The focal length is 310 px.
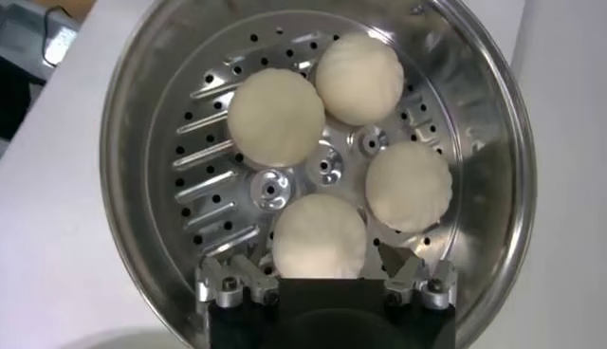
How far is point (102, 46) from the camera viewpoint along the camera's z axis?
1.215 ft

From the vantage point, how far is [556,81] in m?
0.469

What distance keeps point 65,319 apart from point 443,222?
0.397m

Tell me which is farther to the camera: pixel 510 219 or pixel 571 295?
pixel 571 295

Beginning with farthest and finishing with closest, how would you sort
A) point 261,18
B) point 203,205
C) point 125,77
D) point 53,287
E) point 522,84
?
point 522,84 > point 53,287 > point 261,18 > point 203,205 > point 125,77

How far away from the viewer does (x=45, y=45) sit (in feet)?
2.749

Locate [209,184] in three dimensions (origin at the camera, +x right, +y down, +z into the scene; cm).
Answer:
(-7.6, 0.7, 24.0)

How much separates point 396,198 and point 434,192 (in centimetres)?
3.0

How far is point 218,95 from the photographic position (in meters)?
0.251

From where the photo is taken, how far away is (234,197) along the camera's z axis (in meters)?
0.245

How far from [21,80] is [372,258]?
88.7cm

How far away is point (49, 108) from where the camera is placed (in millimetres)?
347

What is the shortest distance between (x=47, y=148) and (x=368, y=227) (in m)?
0.357

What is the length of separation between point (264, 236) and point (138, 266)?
0.325 ft

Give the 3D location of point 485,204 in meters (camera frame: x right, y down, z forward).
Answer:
(0.151, 0.024, 0.262)

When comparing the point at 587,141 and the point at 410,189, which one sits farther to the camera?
the point at 587,141

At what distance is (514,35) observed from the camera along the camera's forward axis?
21.99 inches

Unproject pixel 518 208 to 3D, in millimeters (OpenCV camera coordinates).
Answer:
(162, 25, 236)

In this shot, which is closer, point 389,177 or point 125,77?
point 125,77

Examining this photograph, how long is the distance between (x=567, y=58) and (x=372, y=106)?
16.65 inches

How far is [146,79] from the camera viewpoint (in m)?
0.197

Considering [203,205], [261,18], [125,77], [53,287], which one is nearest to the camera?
[125,77]

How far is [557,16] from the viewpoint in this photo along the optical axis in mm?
519
